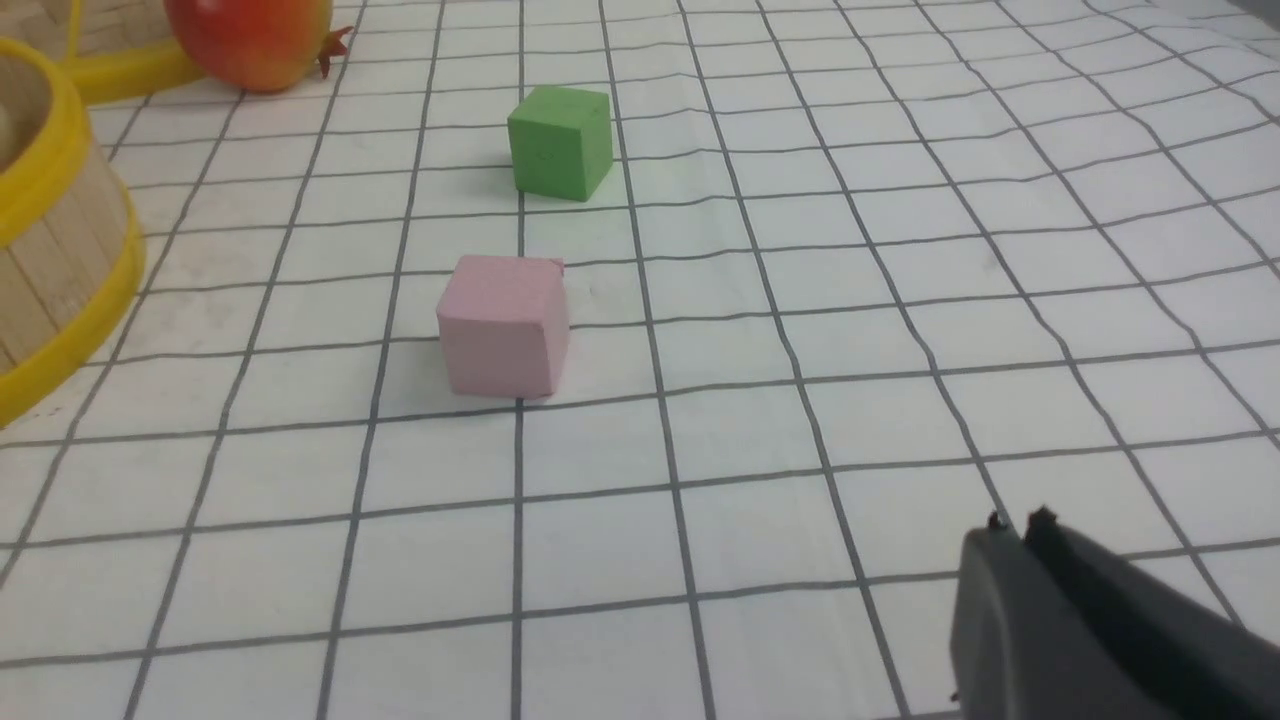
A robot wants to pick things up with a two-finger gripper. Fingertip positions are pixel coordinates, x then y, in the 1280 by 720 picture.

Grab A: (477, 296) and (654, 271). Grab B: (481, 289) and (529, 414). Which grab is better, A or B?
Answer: B

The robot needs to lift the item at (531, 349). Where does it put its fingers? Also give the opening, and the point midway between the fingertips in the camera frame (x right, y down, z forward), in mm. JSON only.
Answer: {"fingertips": [[427, 341], [594, 351]], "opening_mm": 58, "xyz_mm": [-51, -10, 311]}

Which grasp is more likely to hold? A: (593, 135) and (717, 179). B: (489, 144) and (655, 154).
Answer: B

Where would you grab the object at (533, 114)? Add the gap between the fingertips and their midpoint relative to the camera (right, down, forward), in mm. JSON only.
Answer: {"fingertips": [[507, 149], [624, 169]], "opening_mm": 56, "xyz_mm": [-42, -96, 401]}

